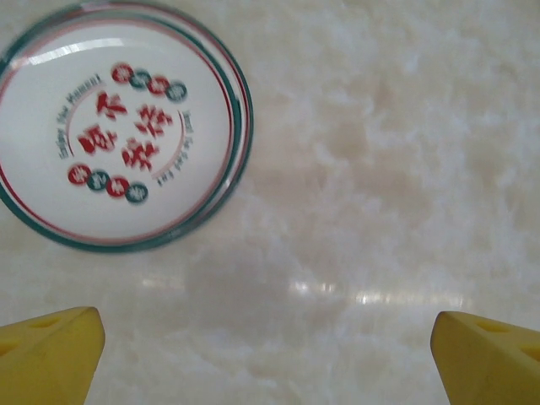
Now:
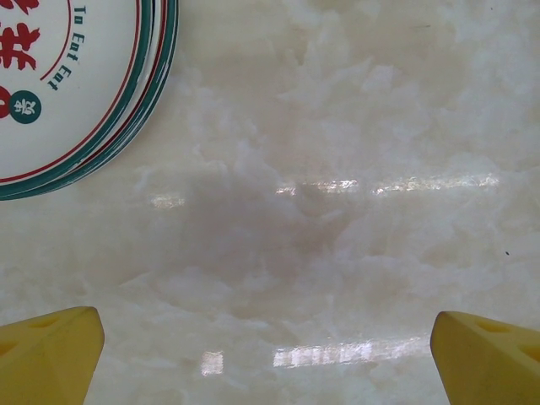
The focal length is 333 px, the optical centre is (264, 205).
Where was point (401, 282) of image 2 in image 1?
[384, 358]
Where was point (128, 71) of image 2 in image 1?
[214, 181]
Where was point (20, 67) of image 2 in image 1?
[141, 169]
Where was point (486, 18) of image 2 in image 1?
[441, 176]
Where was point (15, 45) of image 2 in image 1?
[141, 156]
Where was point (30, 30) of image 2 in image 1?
[154, 147]
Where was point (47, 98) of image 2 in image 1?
[154, 190]
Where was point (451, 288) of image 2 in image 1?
[423, 368]
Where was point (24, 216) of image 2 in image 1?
[103, 270]
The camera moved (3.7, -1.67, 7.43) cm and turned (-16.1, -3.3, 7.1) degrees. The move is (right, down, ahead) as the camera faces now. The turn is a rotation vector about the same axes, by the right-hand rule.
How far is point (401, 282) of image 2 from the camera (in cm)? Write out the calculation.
Same point in image 1: (384, 358)
Lens distortion: small
With the camera's turn undone = (384, 358) rotated by (16.1, 3.3, -7.1) degrees = (408, 242)
Disparity in y = 242 − 282 = -40 px
Pixels from centre = 242 − 205 = 37 px
Depth = (focal length × move down − pixels from centre × move ahead) ÷ disparity = (333 × (-1.67) − 37 × 7.43) ÷ (-40) = (-556.11 − 274.91) ÷ (-40) = -831.02 ÷ (-40) = 20.8 cm
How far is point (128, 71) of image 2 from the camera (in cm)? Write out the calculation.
Same point in image 1: (214, 181)
Lens distortion: small
With the camera's turn undone = (214, 181) rotated by (16.1, 3.3, -7.1) degrees = (222, 89)
Disparity in x = 222 − 128 = 94 px
Pixels from centre = 222 − 264 = -42 px
Depth = (focal length × move right − pixels from centre × move ahead) ÷ disparity = (333 × 3.7 − (-42) × 7.43) ÷ 94 = (1232.1 − (-312.06)) ÷ 94 = 1544.16 ÷ 94 = 16.4 cm
